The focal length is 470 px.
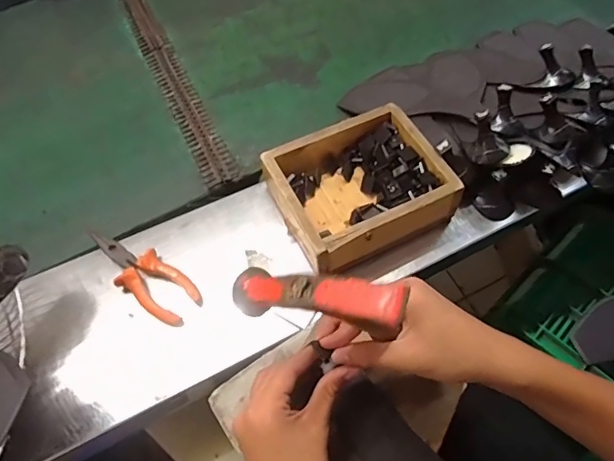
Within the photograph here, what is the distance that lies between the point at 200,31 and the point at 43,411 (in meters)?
0.590

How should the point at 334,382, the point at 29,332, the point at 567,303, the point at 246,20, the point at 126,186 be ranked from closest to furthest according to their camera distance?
the point at 334,382, the point at 29,332, the point at 126,186, the point at 567,303, the point at 246,20

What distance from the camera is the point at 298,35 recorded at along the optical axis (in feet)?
2.517

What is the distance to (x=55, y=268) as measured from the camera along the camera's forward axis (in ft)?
1.764

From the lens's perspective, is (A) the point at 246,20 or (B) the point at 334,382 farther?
(A) the point at 246,20

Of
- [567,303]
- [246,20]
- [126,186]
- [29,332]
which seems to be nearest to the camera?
[29,332]

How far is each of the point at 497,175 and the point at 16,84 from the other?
2.414ft

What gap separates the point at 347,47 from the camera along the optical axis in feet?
2.454

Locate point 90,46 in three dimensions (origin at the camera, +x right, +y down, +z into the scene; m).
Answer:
(-0.348, -0.298, 0.794)

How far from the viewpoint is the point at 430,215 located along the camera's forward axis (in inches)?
19.57

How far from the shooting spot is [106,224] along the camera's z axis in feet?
1.996

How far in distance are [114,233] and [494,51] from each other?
23.27 inches

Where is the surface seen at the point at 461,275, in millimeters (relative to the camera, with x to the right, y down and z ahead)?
(462, 133, 1375)

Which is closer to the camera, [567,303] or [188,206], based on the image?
[188,206]

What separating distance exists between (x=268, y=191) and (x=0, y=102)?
0.475m

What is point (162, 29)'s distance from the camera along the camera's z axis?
0.784m

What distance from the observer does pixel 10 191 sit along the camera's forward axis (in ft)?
2.118

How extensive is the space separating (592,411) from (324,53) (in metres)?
0.613

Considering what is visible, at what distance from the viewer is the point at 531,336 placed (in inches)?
26.90

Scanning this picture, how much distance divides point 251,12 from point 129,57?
0.682ft

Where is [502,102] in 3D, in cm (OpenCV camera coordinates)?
(23.2, -15.2, 54.1)

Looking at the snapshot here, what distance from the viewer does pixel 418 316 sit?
1.153ft

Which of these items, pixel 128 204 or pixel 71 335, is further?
pixel 128 204
